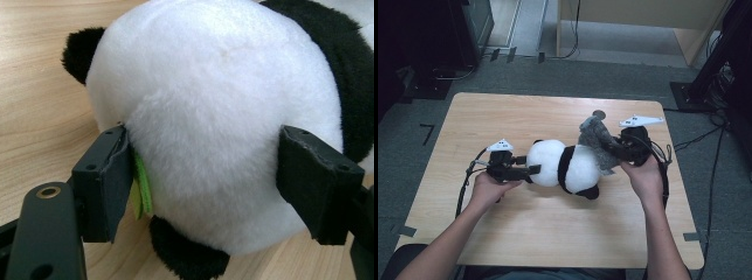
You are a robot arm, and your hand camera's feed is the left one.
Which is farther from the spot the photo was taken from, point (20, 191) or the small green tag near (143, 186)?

point (20, 191)

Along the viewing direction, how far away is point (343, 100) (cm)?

Roughly 12.2 cm.

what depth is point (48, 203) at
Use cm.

About 6.5 cm from the camera.

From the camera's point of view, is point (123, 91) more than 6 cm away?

Yes

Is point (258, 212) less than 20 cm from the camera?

Yes

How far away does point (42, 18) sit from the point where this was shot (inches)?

Estimated at 8.5 in.

